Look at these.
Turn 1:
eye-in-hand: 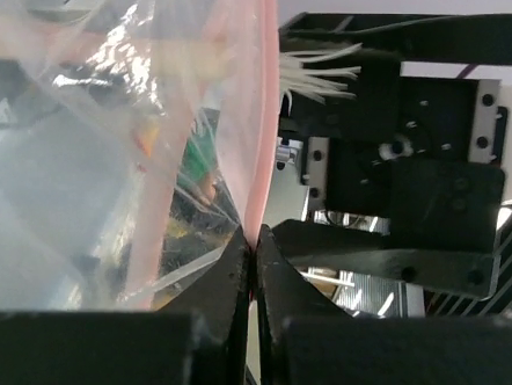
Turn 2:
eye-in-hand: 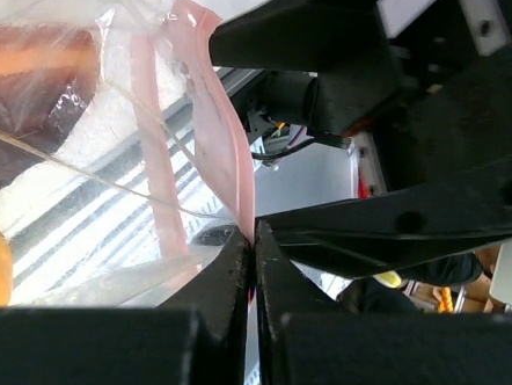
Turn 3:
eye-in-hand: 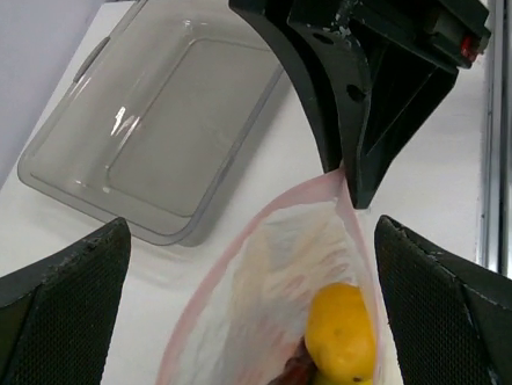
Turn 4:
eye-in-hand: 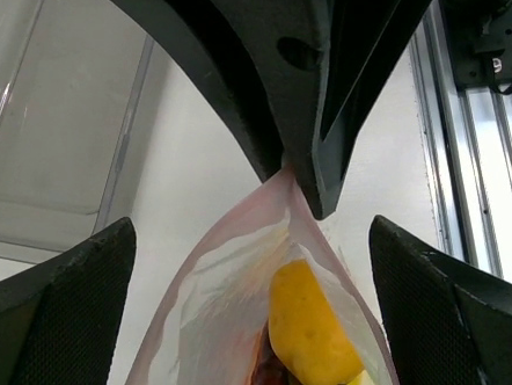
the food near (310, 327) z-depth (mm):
294
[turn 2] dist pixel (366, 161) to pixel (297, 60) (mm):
61
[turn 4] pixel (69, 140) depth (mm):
527
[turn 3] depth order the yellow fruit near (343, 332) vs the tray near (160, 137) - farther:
tray
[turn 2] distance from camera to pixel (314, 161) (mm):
763
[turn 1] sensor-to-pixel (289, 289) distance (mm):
92
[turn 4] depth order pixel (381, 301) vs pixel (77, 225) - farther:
pixel (77, 225)
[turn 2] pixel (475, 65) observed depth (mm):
163
